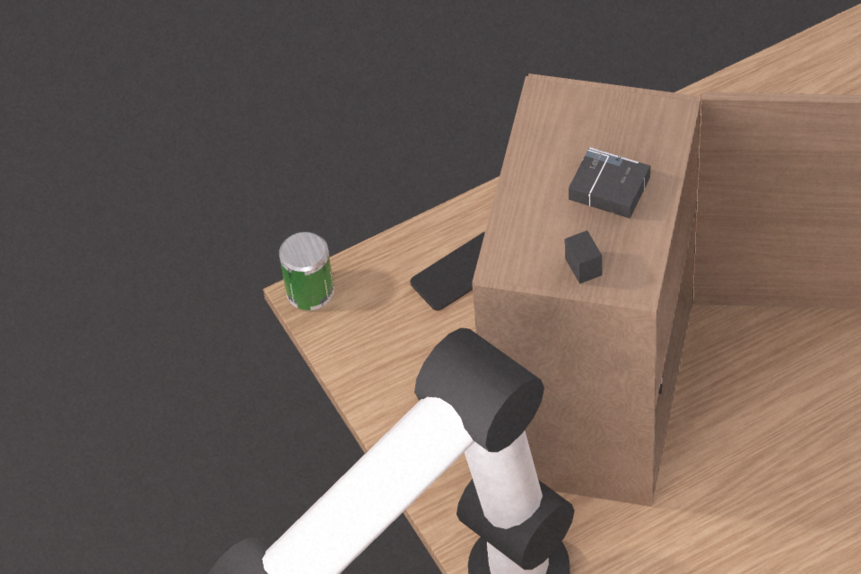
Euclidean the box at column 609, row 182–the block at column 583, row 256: 0.14 metres
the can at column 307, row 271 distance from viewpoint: 3.86 metres
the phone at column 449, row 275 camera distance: 3.96 metres
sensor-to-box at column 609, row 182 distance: 3.41 metres
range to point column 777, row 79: 4.16 metres
